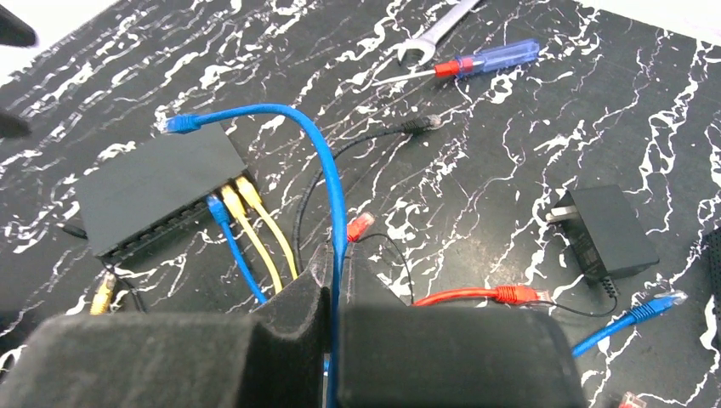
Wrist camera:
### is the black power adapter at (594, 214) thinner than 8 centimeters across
yep

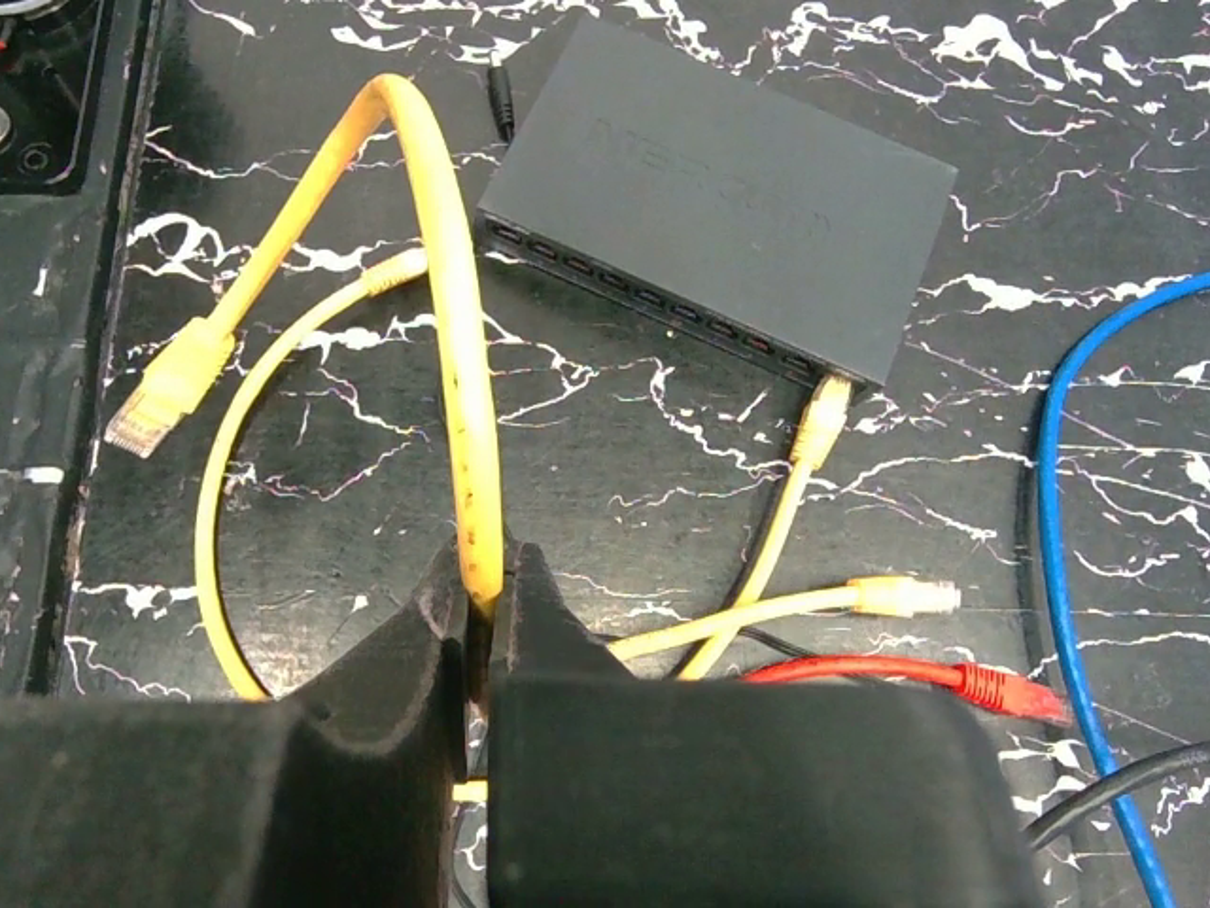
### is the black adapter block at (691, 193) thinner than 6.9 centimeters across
nope

